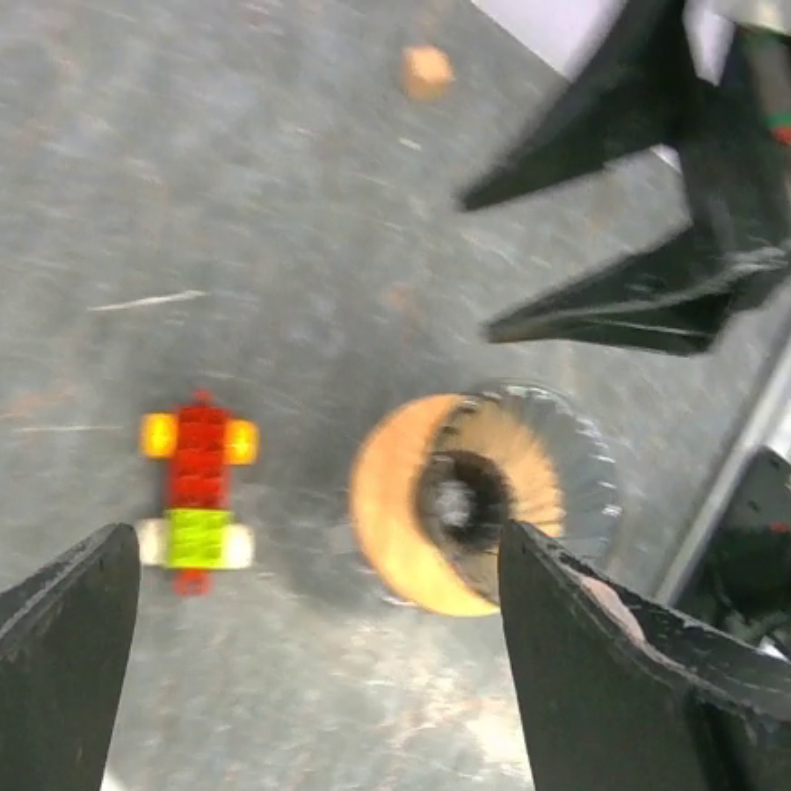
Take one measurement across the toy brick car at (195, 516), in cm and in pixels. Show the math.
True span ≈ 12.0 cm
Opposite edges: (193, 594), (200, 391)
Span in pixels = √((200 - 193)² + (594 - 391)²) = 203 px
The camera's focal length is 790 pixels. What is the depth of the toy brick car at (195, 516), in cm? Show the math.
Distance = focal length × true span / span in pixels = 790 × 12.0 / 203 = 46.7 cm
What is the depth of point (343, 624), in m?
0.488
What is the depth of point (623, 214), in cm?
61.7
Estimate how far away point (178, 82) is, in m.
0.546
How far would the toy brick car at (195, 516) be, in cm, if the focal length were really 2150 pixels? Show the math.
Distance = focal length × true span / span in pixels = 2150 × 12.0 / 203 = 127.1 cm
